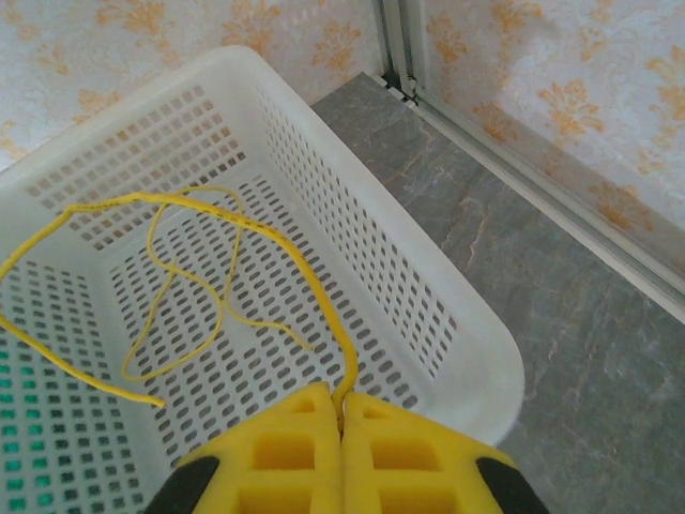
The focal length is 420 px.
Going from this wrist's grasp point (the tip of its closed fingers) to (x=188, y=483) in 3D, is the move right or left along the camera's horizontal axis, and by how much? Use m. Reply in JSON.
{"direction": "left", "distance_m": 0.022}

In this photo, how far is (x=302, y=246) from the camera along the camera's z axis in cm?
35.6

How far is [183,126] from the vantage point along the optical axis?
35.9 cm

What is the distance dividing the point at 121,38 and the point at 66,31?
3.5 centimetres

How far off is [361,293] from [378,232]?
0.266 feet

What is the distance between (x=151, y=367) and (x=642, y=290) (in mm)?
365

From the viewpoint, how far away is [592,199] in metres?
0.358

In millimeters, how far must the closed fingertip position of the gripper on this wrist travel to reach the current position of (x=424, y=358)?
179

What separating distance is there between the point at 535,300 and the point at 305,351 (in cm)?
16.8

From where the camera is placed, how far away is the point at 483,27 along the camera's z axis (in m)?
0.347

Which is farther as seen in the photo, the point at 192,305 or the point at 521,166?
the point at 521,166

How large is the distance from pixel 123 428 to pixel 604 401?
12.62 inches

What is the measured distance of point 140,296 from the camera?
36.4cm

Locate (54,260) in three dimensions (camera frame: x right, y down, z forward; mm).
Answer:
(-245, 6, 346)

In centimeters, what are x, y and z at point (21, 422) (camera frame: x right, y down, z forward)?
(-18.9, 9.8, 24.1)

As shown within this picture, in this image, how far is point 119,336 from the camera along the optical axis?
34.7 centimetres

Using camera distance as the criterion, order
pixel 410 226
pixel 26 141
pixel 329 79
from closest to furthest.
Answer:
pixel 410 226 → pixel 26 141 → pixel 329 79

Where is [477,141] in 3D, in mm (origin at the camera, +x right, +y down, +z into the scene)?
(125, -106, 398)

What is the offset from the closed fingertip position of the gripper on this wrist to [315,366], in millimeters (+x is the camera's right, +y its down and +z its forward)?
(-23, 46, 206)

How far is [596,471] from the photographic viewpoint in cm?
24.0

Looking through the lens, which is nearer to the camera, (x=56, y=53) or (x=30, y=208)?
(x=56, y=53)

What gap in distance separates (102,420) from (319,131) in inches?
9.67

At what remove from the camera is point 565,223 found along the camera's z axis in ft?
1.041

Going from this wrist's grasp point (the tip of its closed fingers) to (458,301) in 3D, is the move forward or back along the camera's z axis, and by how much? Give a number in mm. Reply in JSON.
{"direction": "forward", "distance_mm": 106}

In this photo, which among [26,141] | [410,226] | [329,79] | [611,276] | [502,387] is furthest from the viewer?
[329,79]

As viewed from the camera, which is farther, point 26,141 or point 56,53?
point 26,141

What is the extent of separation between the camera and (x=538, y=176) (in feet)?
1.250
